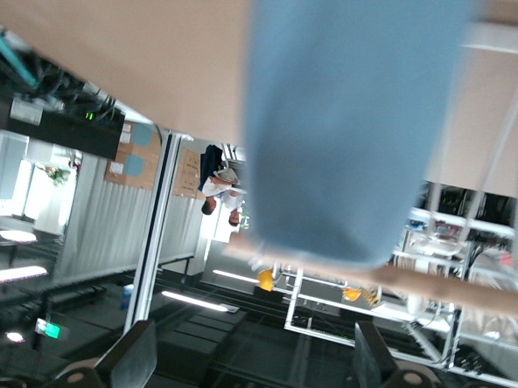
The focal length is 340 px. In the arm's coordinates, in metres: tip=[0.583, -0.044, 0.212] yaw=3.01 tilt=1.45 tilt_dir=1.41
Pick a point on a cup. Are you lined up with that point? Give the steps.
Cup: pixel (345, 131)
Spot straight below the gripper: (274, 261)
Error right in the image ≈ 0.015 m
Error up in the image ≈ 0.035 m
Image right, in the arm's axes = (cos(yaw), sin(yaw)) = (cos(3.01), sin(3.01)) = (-0.991, 0.131)
Image up, in the arm's axes = (-sin(yaw), cos(yaw)) = (-0.131, -0.991)
Move = error right × image right + error up × image up = 0.015 × (-0.991, 0.131) + 0.035 × (-0.131, -0.991) = (-0.019, -0.033) m
Goal = tip + move = (0.583, -0.044) + (-0.019, -0.033) = (0.564, -0.077) m
Distance to move = √((-0.019)² + (-0.033)²) = 0.038 m
Lined up (within 0.02 m)? 0.038 ≥ 0.02, so no
